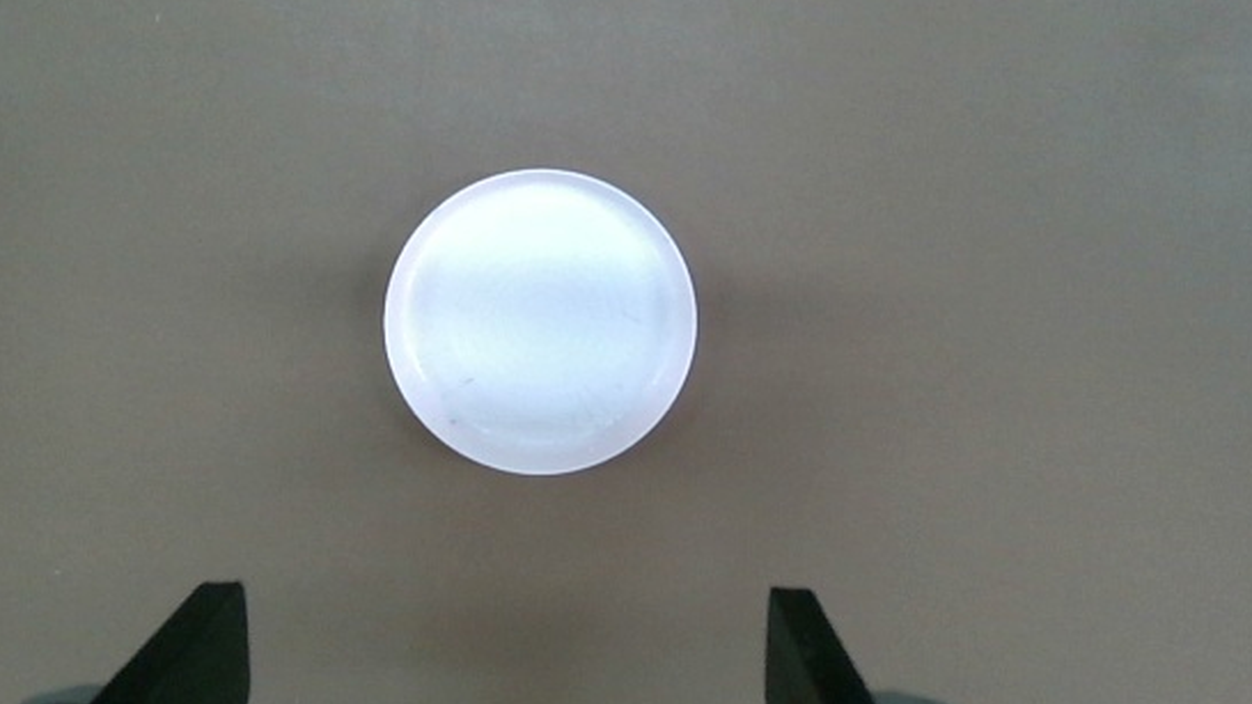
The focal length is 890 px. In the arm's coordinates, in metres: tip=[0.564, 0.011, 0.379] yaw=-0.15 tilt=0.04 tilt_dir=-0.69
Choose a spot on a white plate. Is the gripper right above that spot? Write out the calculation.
White plate: at (540, 299)
Going straight down, the gripper lands at: (527, 298)
Offset right in the picture ≈ 0.007 m
Offset up in the picture ≈ -0.001 m
Picture right, in the arm's axes = (cos(yaw), sin(yaw)) = (cos(-0.15), sin(-0.15)) = (0.989, -0.149)
Picture up, in the arm's axes = (-sin(yaw), cos(yaw)) = (0.149, 0.989)
Move = offset right × picture right + offset up × picture up = 0.007 × (0.989, -0.149) + (-0.001) × (0.149, 0.989) = (0.007, -0.002) m
New position = tip + move = (0.564, 0.011) + (0.007, -0.002) = (0.571, 0.009) m
Distance to move = √(0.007² + (-0.002)²) = 0.007 m
Lined up (within 0.02 m)? 0.007 < 0.02, so yes
